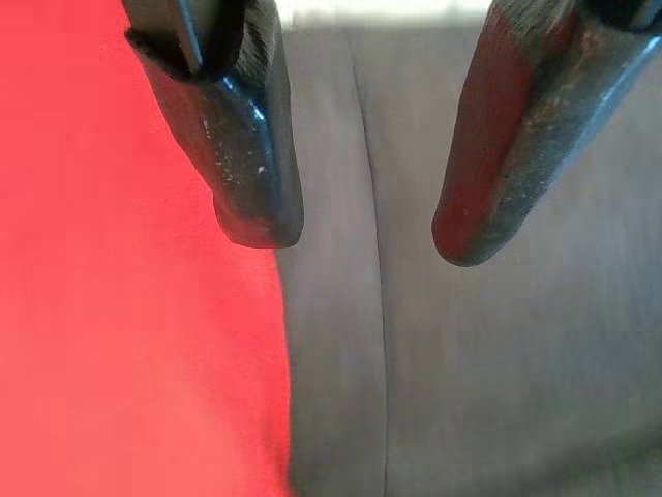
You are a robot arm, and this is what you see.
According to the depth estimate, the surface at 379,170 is 34.0 cm from the camera.
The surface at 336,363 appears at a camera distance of 37.9 cm.
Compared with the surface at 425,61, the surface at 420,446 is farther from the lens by 13.3 cm.
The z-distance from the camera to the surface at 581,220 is 36.7 cm.
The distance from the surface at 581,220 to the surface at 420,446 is 29.7 cm.
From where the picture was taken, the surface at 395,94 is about 33.0 cm away.
